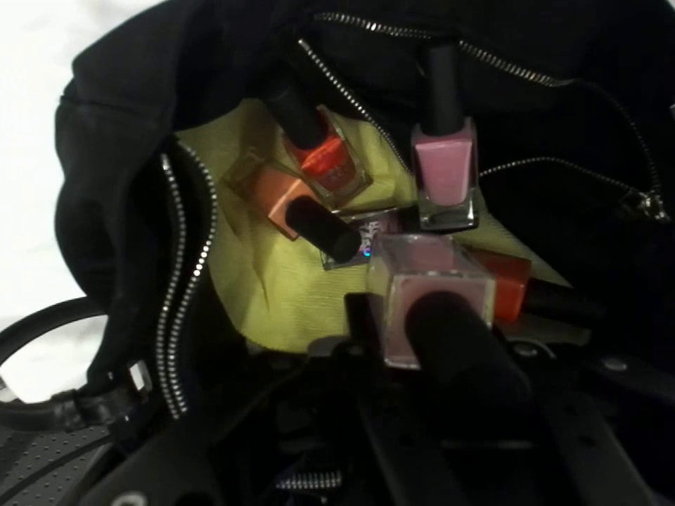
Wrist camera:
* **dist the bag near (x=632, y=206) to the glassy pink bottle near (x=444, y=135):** 3.9 inches
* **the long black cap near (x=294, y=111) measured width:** 0.6 inches
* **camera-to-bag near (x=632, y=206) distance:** 9.4 inches
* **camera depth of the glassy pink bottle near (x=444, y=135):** 8.5 inches
